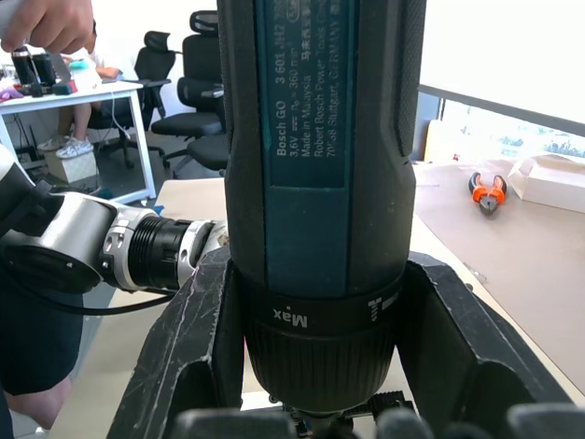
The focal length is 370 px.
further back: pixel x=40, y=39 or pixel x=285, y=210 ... Pixel x=40, y=39.
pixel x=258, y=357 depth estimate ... 84 mm.
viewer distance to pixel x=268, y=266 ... 69 mm.
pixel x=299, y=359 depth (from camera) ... 78 mm.
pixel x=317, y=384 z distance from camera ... 81 mm.
